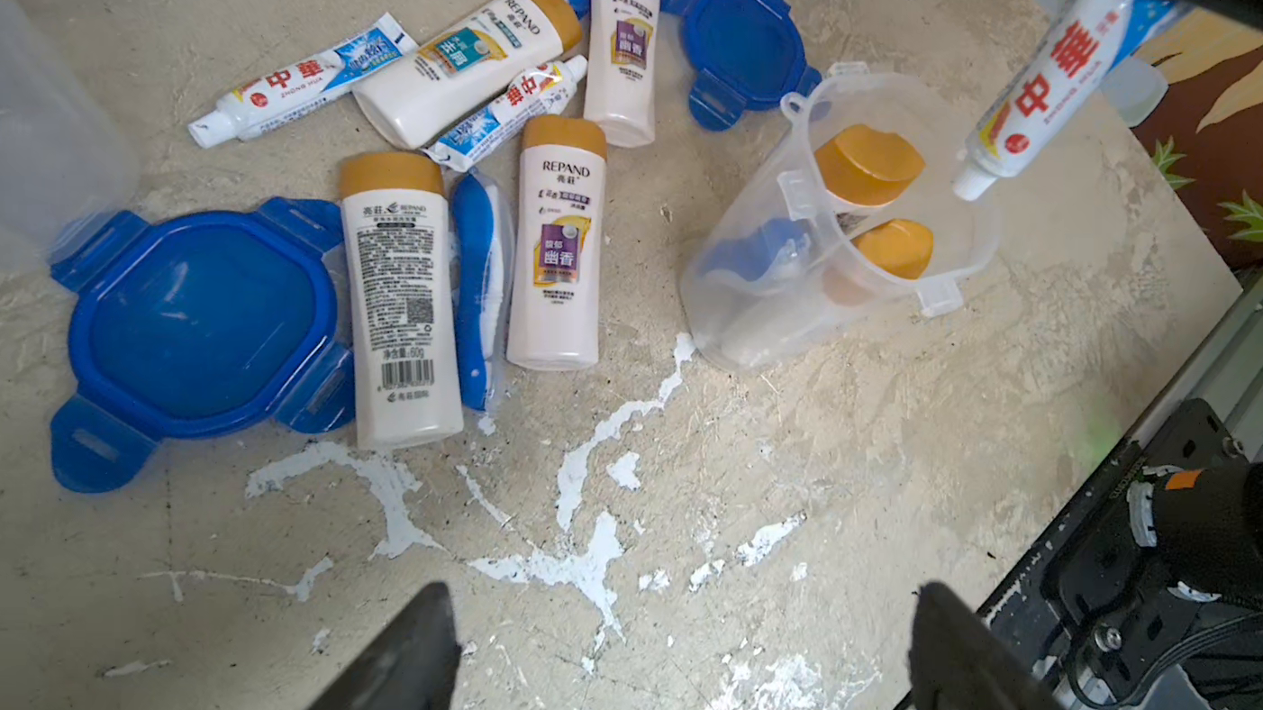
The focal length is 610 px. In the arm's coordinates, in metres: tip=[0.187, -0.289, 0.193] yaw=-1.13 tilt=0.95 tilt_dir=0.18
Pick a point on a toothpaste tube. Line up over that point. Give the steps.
Toothpaste tube: at (1053, 89)
Where the gripper would land: (535, 595)
Error right in the image ≈ 0.095 m
Error up in the image ≈ 0.113 m
Image right, in the arm's axes = (cos(yaw), sin(yaw)) = (cos(-1.13), sin(-1.13)) = (0.427, -0.904)
Image up, in the arm's axes = (-sin(yaw), cos(yaw)) = (0.904, 0.427)
Move = error right × image right + error up × image up = 0.095 × (0.427, -0.904) + 0.113 × (0.904, 0.427) = (0.143, -0.038) m
Goal = tip + move = (0.187, -0.289) + (0.143, -0.038) = (0.330, -0.327) m
Distance to move = √(0.143² + (-0.038)²) = 0.148 m
Lined up before moving (within 0.02 m)? 0.148 ≥ 0.02, so no
